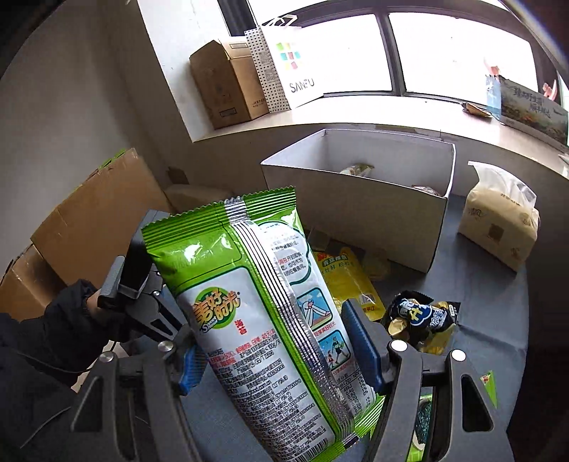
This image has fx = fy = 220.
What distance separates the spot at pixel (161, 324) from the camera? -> It's 20.6 cm away.
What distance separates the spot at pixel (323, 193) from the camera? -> It's 29.8 cm away.
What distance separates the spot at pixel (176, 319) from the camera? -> It's 22.0 cm away.
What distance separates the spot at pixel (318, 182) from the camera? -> It's 29.0 cm away.
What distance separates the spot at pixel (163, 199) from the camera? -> It's 89.8 cm away.
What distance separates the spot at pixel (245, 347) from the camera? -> It's 7.8 cm away.
